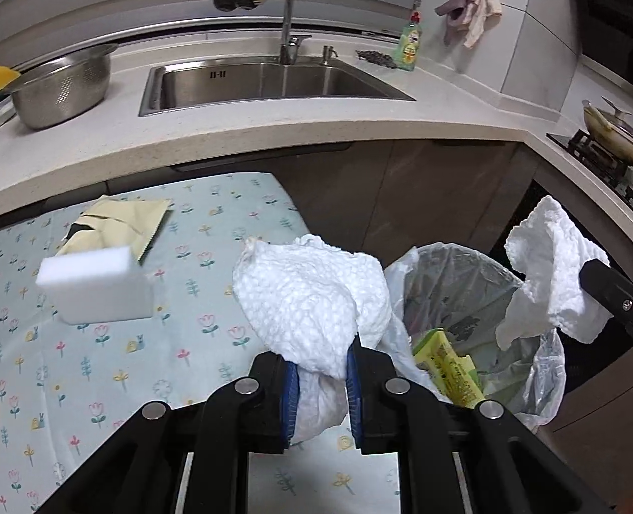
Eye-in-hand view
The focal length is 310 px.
Query: Which sits closer to the camera, the torn packet at (119, 221) or the sponge block at (95, 284), in this frame?
A: the torn packet
B: the sponge block
Result: B: the sponge block
Query: Assess if the surface at (273, 442) is at a larger distance from the camera than the tablecloth at (201, 242).
A: Yes
B: No
Result: B: No
Query: Give the depth of the surface at (227, 113) relative to the camera.
A: 42.8 cm
B: 22.8 cm
C: 12.2 cm
D: 80.1 cm
Result: A: 42.8 cm
